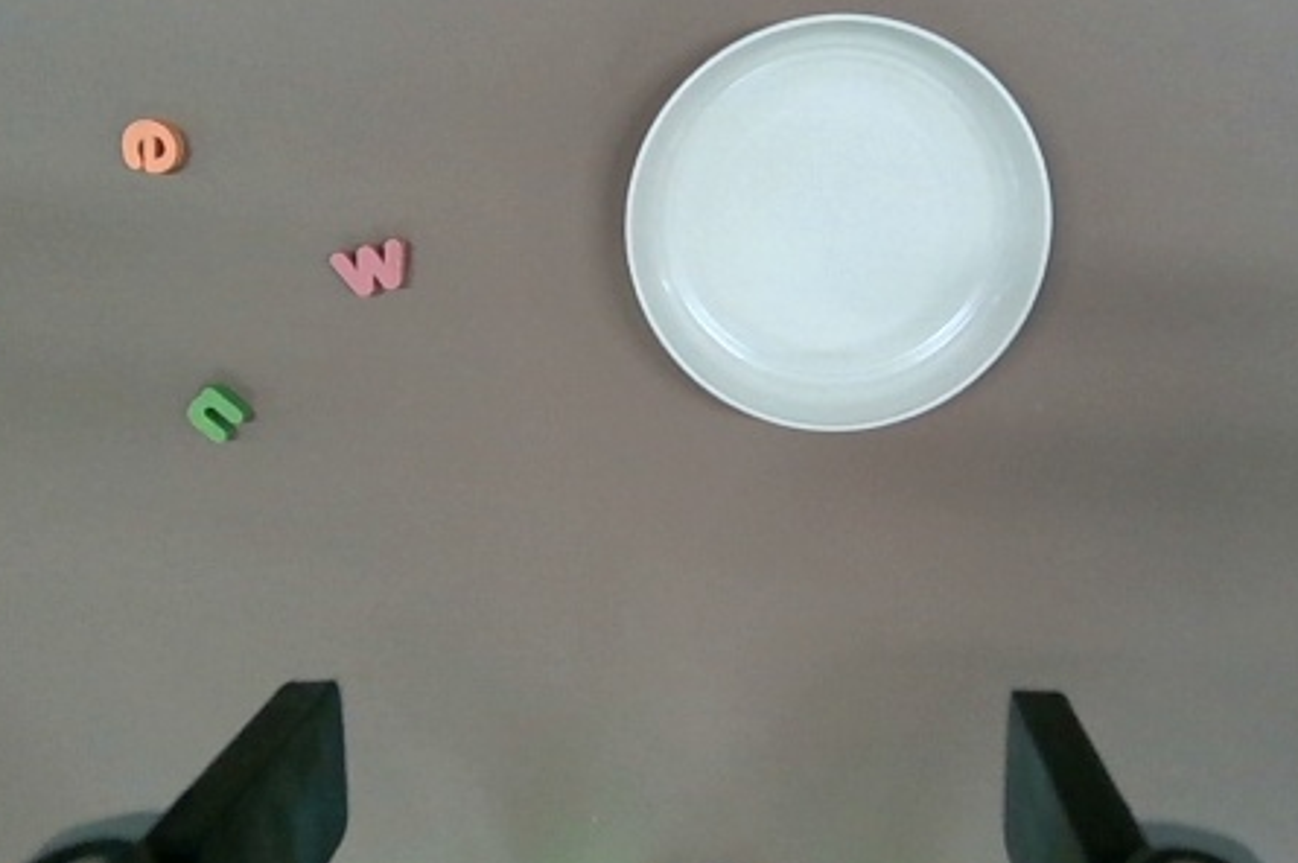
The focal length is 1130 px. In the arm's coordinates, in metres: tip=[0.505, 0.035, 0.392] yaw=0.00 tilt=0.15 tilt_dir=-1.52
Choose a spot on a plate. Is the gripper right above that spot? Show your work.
Plate: at (841, 190)
Spot straight below the gripper: (722, 218)
Error right in the image ≈ 0.057 m
Error up in the image ≈ 0.013 m
Image right, in the arm's axes = (cos(yaw), sin(yaw)) = (cos(0.00), sin(0.00)) = (1.000, 0.000)
Image up, in the arm's axes = (-sin(yaw), cos(yaw)) = (0.000, 1.000)
Move = error right × image right + error up × image up = 0.057 × (1.000, 0.000) + 0.013 × (0.000, 1.000) = (0.057, 0.013) m
Target = tip + move = (0.505, 0.035) + (0.057, 0.013) = (0.562, 0.048) m
Length of the move = √(0.057² + 0.013²) = 0.058 m
Lined up (within 0.02 m)? 0.058 ≥ 0.02, so no
